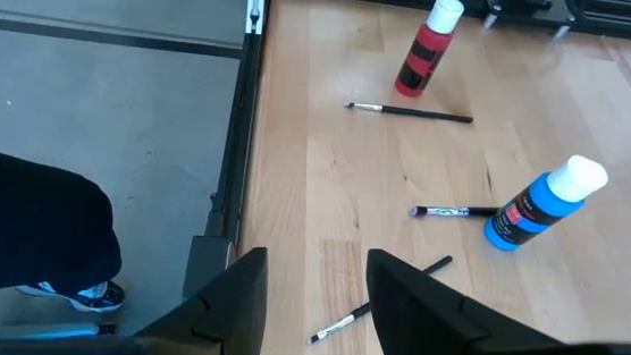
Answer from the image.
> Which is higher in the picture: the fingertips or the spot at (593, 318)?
the fingertips
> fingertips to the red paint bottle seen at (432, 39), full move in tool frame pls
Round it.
0.13 meters right, 0.08 meters up, 0.29 meters forward
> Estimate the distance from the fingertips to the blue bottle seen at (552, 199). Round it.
0.24 meters
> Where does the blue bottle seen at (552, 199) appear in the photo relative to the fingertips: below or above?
above
